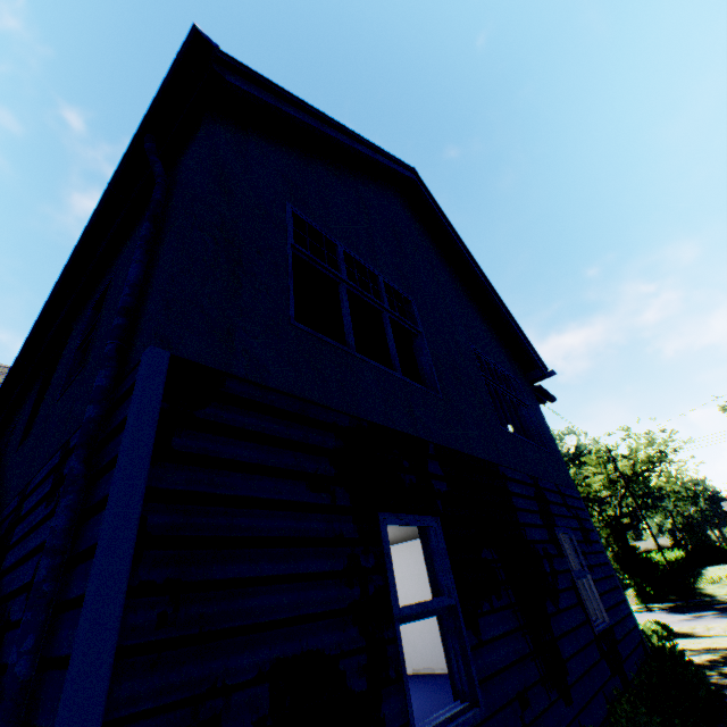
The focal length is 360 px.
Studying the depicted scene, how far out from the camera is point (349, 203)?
6480 millimetres

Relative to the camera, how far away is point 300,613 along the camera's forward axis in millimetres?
2314

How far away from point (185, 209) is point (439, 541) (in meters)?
4.04

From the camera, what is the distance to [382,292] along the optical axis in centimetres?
572

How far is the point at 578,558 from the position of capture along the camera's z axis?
22.9ft

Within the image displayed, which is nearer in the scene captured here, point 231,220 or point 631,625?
point 231,220

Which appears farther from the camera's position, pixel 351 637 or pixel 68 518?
pixel 351 637

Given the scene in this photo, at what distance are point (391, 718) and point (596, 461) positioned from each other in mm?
40003

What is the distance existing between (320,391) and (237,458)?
1156 mm

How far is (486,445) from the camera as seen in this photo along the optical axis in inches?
237

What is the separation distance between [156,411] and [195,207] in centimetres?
211

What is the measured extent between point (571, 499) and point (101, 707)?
929 centimetres

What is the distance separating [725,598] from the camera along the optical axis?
25875mm

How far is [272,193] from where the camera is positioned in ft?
15.0

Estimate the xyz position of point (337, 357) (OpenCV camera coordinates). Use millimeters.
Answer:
(-279, -68, 3971)

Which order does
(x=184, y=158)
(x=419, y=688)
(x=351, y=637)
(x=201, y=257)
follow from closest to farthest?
(x=351, y=637) → (x=201, y=257) → (x=184, y=158) → (x=419, y=688)

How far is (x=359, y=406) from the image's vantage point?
151 inches

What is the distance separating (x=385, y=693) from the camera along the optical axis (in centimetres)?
250

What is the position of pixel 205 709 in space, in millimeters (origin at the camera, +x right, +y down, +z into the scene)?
(-760, 1659, 1743)

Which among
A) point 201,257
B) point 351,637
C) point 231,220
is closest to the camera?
point 351,637

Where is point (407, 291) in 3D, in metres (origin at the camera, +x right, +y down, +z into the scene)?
(0.80, -1.31, 6.62)

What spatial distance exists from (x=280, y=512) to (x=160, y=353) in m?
1.35

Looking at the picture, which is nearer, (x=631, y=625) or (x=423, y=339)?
(x=423, y=339)
